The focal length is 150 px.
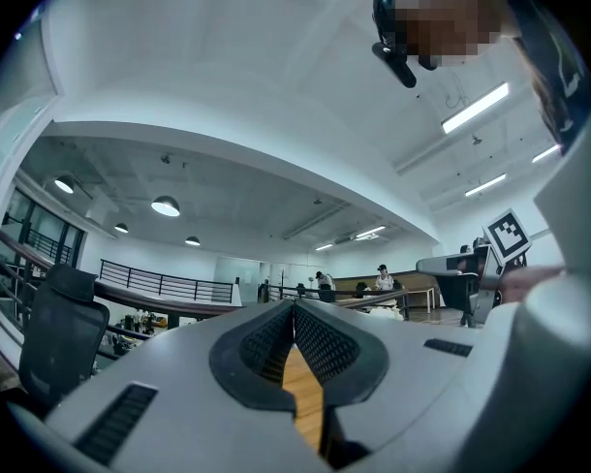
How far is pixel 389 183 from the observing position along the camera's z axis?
2.29m

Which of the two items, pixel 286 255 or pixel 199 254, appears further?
pixel 286 255

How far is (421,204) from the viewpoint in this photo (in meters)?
3.19

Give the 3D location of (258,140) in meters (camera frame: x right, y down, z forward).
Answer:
(-0.313, -0.811, 1.070)

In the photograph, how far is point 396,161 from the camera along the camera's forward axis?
2.72m

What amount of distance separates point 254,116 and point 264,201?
319.4cm

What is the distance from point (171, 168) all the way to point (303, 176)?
3432 millimetres

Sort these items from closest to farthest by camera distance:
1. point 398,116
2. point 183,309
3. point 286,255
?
1. point 183,309
2. point 398,116
3. point 286,255

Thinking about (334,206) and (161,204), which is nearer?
(161,204)

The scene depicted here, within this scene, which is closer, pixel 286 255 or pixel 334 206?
pixel 334 206

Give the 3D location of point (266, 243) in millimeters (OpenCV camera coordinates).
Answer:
(-1347, 347, 6811)

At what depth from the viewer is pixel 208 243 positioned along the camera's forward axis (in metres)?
5.55

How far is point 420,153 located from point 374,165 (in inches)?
55.06

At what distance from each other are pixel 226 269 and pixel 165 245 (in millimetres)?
2841

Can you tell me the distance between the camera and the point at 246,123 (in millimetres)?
1070

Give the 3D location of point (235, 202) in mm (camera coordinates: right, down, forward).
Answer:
(-1844, -1062, 4261)

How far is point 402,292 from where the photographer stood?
62.79 inches

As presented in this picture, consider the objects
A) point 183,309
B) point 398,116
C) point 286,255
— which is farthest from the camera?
point 286,255

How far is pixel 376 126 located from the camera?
80.74 inches

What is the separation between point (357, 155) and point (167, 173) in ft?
13.89

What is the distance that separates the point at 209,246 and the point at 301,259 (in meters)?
4.35

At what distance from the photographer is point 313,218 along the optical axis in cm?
541.2

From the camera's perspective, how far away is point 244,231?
20.834 ft
